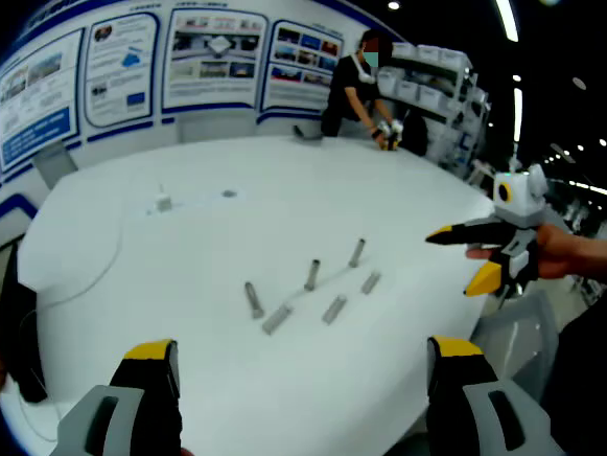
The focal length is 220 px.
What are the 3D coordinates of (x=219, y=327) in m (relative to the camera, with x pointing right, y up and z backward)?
(-0.110, -0.131, -0.256)

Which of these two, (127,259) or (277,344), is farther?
(127,259)

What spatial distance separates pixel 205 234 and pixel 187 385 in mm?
283

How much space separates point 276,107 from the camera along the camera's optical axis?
2.181 m

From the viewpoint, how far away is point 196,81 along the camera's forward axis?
153.0 centimetres

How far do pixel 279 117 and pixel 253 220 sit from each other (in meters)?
2.205

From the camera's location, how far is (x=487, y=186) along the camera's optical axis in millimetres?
3865

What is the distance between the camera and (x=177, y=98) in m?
1.522

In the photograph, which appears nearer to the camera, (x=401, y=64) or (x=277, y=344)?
(x=277, y=344)

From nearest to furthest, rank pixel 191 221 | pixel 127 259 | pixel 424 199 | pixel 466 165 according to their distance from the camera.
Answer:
pixel 127 259 < pixel 191 221 < pixel 424 199 < pixel 466 165

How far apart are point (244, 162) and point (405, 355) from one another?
0.733m

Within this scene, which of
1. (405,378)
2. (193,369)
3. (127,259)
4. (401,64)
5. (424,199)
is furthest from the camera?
(401,64)

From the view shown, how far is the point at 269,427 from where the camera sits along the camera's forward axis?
6.42 inches

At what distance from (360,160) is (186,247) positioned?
90.5cm

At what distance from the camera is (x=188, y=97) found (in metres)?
1.586

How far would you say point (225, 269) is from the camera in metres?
0.341

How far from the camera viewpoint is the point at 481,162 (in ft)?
12.464

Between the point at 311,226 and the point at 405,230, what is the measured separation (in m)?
0.262

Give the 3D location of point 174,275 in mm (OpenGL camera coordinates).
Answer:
(-207, -74, -308)

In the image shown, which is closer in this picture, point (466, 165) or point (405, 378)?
point (405, 378)

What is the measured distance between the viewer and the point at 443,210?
73.0 cm

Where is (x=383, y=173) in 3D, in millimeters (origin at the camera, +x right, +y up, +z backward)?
(363, 251, -938)

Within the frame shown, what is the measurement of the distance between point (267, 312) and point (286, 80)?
246.1 centimetres
